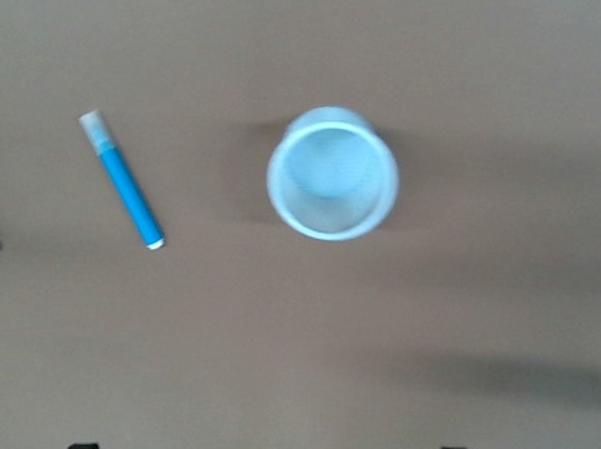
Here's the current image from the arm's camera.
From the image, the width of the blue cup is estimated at 9.5 cm.
